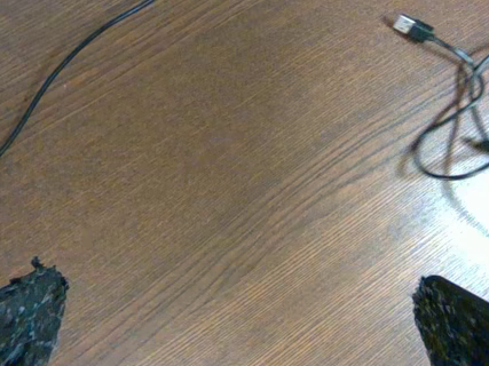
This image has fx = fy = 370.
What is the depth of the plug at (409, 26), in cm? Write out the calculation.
Real size ≈ 3.2 cm
Endpoints: (397, 20), (430, 37)
Size in pixels = √((430 − 397)² + (37 − 20)²) = 37 px
Distance = focal length × real size / size in pixels = 370 × 3.2 / 37 = 32.0 cm
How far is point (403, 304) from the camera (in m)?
0.287
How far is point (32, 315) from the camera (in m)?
0.080
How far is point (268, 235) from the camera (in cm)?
28.1
